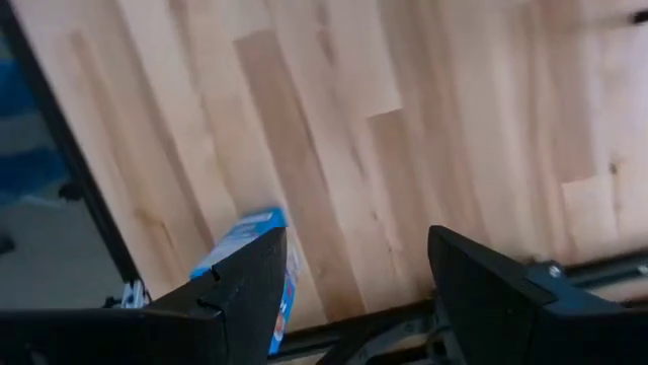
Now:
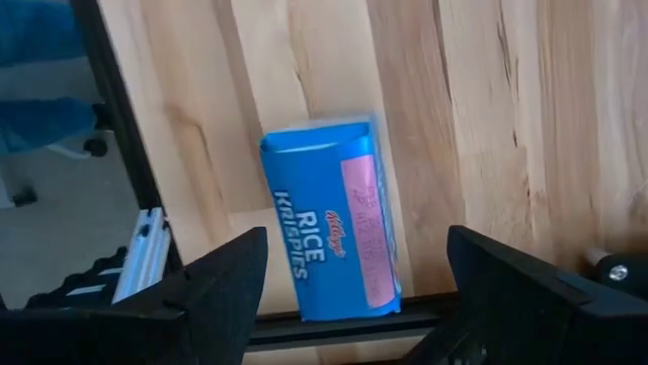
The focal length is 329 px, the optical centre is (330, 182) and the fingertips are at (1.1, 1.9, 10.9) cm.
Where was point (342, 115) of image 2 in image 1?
[259, 210]
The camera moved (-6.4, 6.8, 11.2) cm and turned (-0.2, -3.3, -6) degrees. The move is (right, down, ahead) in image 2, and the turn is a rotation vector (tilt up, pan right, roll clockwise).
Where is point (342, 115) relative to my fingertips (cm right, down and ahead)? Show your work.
Same point in image 1: (259, 210)
Lens distortion: small
Corrected for the turn = (259, 210) rotated by (0.2, 3.3, 6) degrees = (276, 202)
Disparity in y = 202 - 115 = 87 px
Pixels from centre = 202 - 182 = 20 px
Depth = (focal length · move down - pixels from centre · move ahead) / disparity = (329 · 6.8 - 20 · 11.2) / 87 = (2237.2 - 224) / 87 = 2013.2 / 87 = 23.1 cm
Right of the camera = (x - centre x) · depth / focal length = (342 - 330) · 23.1 / 329 = 0.8 cm
Down from the camera = (y - centre y) · depth / focal length = (115 - 182) · 23.1 / 329 = -4.7 cm
From the fingertips = (right, down, depth) - fingertips = (0.8, -4.7, 23.1) - (1.1, 1.9, 10.9) = (-0.3, -6.6, 12.2) cm
Would the fingertips close on that exact spot? no
